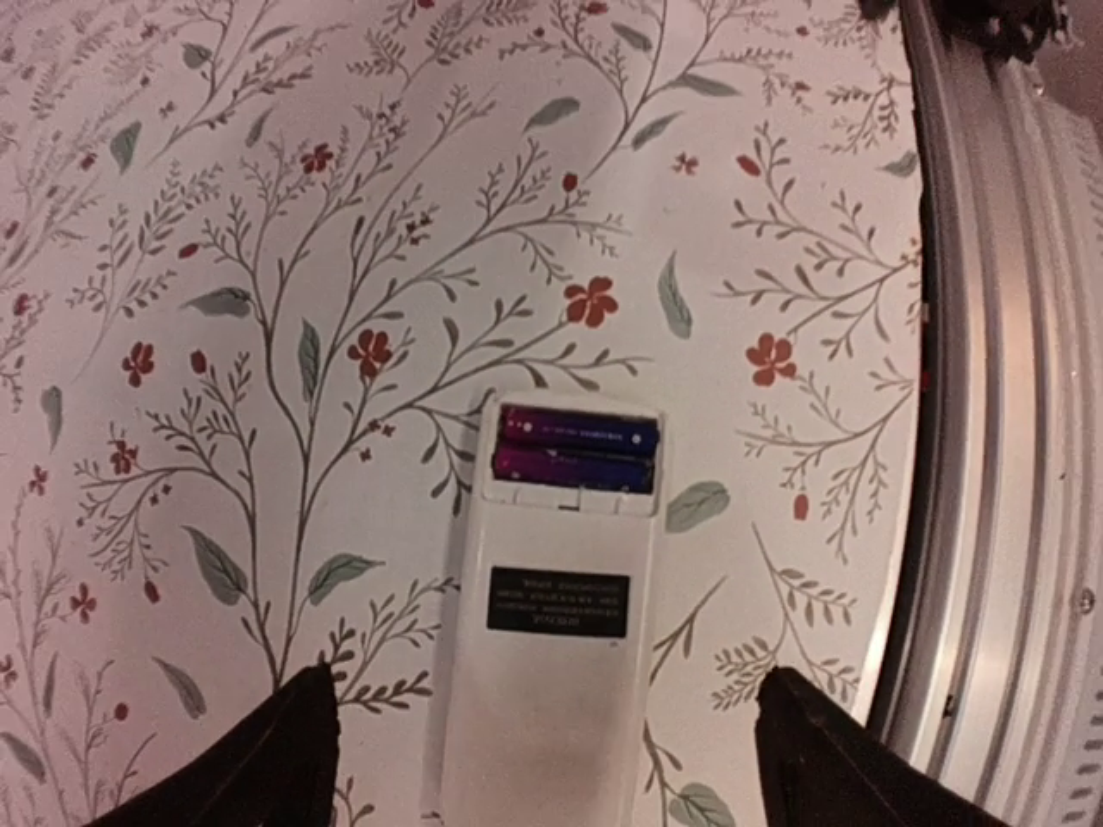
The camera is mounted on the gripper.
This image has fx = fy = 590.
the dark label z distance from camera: 6 inches
